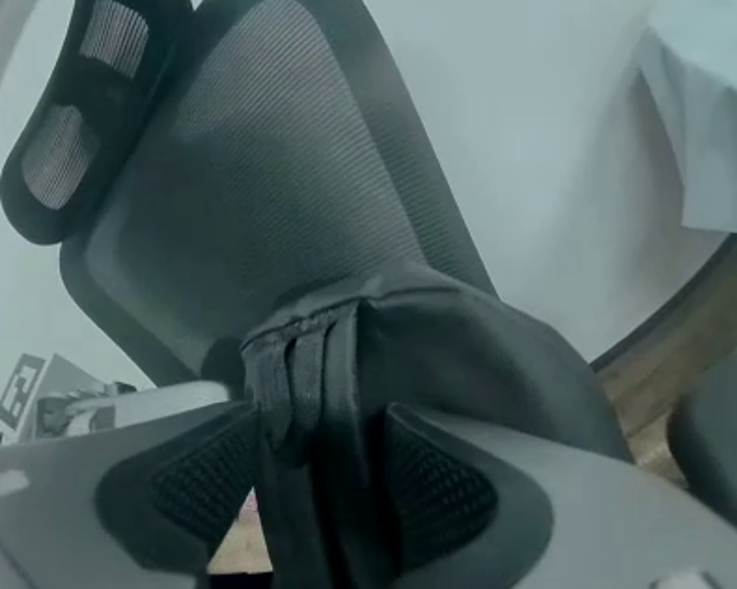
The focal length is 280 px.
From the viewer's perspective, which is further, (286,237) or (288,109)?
(286,237)

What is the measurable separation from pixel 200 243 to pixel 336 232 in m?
0.15

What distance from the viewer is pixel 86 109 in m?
0.17

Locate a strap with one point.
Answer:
(310, 416)

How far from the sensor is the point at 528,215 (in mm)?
277

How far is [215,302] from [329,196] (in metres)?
0.18

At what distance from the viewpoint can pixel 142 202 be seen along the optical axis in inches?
9.33

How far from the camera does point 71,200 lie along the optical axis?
21.7 centimetres

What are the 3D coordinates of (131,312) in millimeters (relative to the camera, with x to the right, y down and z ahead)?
(-334, 31, 318)

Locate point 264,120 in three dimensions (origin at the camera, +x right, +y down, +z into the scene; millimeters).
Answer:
(-85, -149, 203)

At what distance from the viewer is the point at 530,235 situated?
289 millimetres

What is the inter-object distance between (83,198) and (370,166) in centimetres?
34.2

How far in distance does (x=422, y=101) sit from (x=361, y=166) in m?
0.08

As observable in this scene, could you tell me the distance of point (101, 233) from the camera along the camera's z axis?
10.12 inches

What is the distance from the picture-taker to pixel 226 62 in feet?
0.58

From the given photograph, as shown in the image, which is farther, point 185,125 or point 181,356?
point 181,356

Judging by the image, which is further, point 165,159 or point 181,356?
point 181,356

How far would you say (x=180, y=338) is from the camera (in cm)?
32.7
